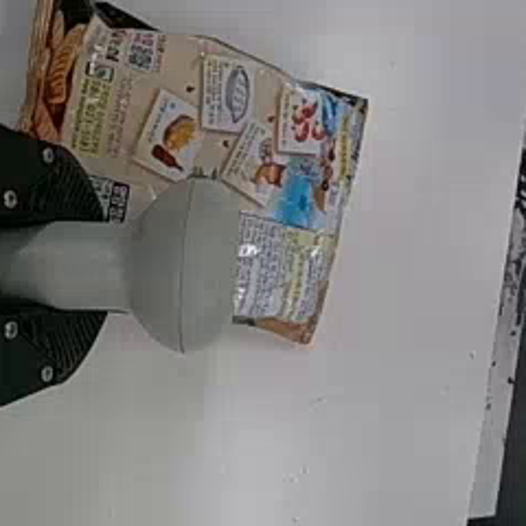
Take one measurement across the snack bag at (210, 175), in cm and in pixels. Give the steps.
Real size ~ 19.2 cm
Opposite edges: (22, 113), (340, 219)
Size in pixels = sqrt((340 - 22)**2 + (219 - 113)**2) = 335 px
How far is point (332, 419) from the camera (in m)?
0.364
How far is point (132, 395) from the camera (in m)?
0.283
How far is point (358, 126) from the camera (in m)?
0.314
